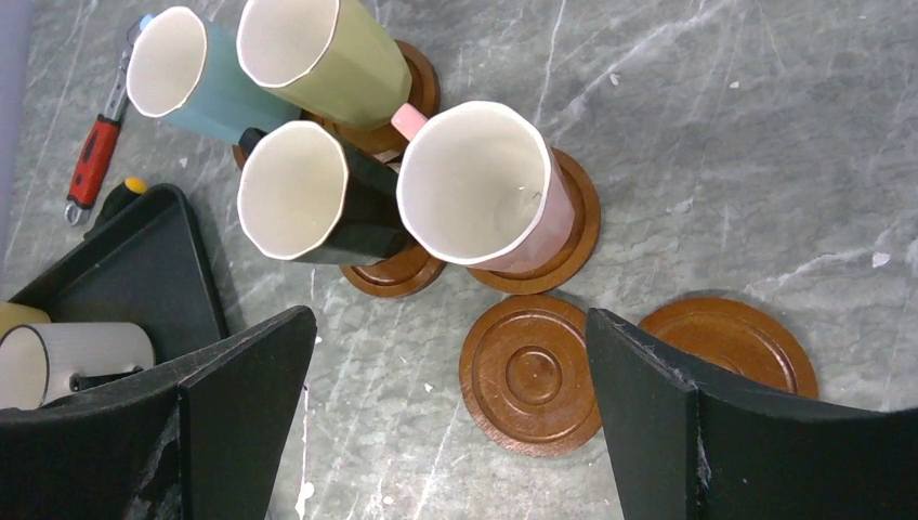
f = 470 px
### Estimate how much forward motion is left before the fingertips draw level with the pink mug @ (486, 208).
0.15 m.

### I need to line up with the pink mug @ (486, 208). How far sideways?
Right 0.02 m.

### Is the coaster @ (524, 367) right of the gripper or left of it?
Right.

### find the forward offset of the white mug @ (52, 352) from the fingertips along the tool axis
0.11 m.

### If the gripper moves 0.04 m in the direction it points, is it still short of the coaster @ (524, 367), or not?
Yes.

### Would the gripper have to move left or right to meet the white mug @ (52, 352)?
Left.

